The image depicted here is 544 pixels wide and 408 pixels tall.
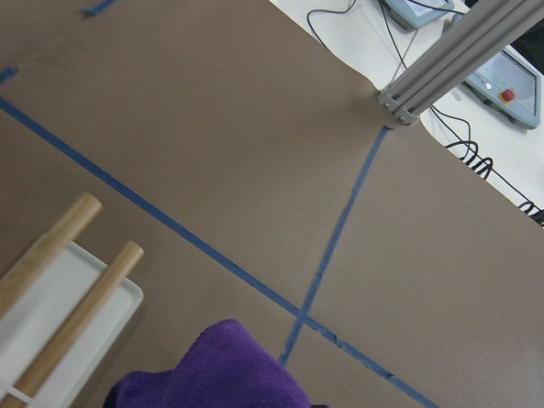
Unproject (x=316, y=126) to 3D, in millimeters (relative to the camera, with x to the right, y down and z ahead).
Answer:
(64, -113, 622)

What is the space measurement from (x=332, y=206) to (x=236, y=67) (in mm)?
241

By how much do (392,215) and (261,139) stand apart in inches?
8.48

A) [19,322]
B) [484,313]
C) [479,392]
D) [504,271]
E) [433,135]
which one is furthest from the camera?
[433,135]

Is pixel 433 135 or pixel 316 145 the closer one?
pixel 316 145

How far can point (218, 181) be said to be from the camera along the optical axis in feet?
1.71

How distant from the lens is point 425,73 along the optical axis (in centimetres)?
62.1

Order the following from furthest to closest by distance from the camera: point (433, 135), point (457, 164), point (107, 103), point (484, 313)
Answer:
1. point (433, 135)
2. point (457, 164)
3. point (484, 313)
4. point (107, 103)

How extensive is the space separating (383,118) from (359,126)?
2.24 inches

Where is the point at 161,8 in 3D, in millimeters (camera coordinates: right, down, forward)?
(-154, -274, 597)

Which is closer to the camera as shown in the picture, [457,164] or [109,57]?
[109,57]

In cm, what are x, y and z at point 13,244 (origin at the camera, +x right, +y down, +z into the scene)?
(-24.3, 3.8, 40.3)

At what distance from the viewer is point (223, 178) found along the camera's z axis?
52.5 centimetres

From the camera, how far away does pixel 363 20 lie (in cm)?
96.7

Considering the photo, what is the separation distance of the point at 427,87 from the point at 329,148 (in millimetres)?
172

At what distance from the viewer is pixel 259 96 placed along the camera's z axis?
1.977ft

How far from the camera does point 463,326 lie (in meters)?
0.58

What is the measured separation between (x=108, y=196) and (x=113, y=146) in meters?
0.06

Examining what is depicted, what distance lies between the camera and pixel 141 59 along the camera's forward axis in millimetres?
549

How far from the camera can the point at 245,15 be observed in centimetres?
66.1

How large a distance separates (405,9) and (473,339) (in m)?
0.77

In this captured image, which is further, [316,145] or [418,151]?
[418,151]

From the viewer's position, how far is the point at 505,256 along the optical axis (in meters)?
0.67
